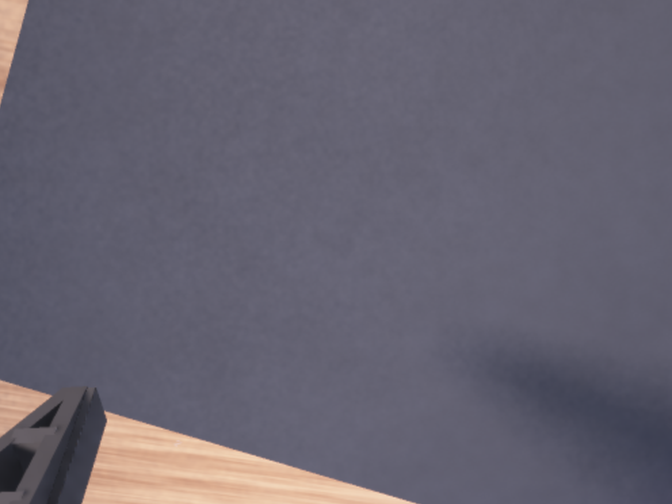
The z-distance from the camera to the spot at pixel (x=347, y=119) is 15.3 centimetres.
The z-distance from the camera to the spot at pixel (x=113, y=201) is 16.4 centimetres.
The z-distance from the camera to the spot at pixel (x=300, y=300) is 18.2 centimetres.
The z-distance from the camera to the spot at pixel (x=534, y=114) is 15.3 centimetres.
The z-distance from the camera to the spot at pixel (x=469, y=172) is 16.1 centimetres.
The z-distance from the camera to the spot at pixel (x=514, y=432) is 21.4 centimetres.
